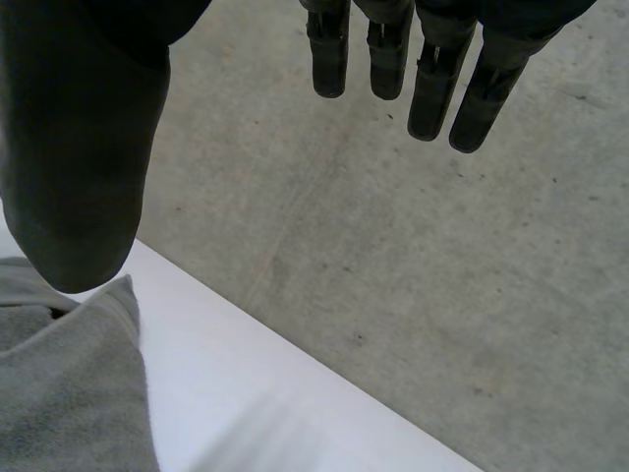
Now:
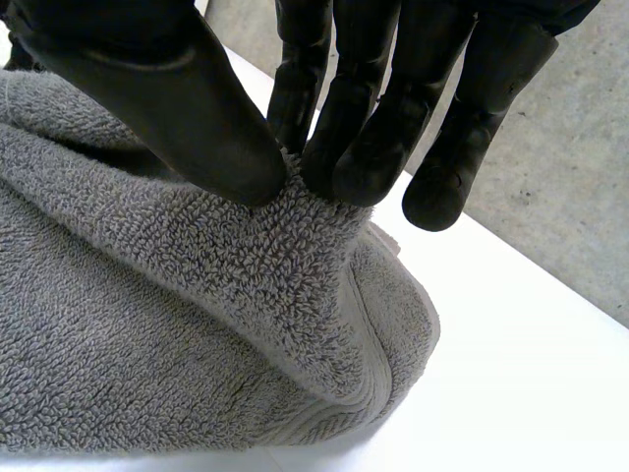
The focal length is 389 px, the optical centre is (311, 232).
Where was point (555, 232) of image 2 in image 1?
[385, 369]
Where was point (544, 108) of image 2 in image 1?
[362, 266]
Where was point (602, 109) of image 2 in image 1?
[403, 268]
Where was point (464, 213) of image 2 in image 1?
[310, 357]
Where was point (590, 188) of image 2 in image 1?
[404, 331]
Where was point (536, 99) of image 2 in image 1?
[355, 258]
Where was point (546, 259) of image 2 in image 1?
[382, 393]
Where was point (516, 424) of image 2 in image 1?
out of view
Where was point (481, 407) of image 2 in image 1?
out of view
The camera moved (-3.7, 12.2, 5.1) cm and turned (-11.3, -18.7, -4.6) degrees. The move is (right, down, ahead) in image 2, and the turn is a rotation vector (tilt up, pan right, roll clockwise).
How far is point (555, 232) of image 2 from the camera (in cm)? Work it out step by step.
In image 1: (385, 369)
Lens distortion: small
With the camera's turn undone = (385, 369) rotated by (11.3, 18.7, 4.6) degrees = (513, 309)
Shift in y = 309 - 232 = 77 px
Pixels from centre = 309 - 232 = 77 px
Depth = (focal length * move down - pixels from centre * move ahead) / shift = (389 * 12.2 - 77 * 5.1) / 77 = (4745.8 - 392.7) / 77 = 4353.1 / 77 = 56.5 cm
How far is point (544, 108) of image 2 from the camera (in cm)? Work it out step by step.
In image 1: (362, 266)
Lens distortion: small
With the camera's turn undone = (362, 266) rotated by (11.3, 18.7, 4.6) degrees = (502, 198)
Shift in y = 198 - 108 = 90 px
Pixels from centre = 198 - 232 = -34 px
Depth = (focal length * move down - pixels from centre * move ahead) / shift = (389 * 12.2 - (-34) * 5.1) / 90 = (4745.8 - (-173.4)) / 90 = 4919.2 / 90 = 54.7 cm
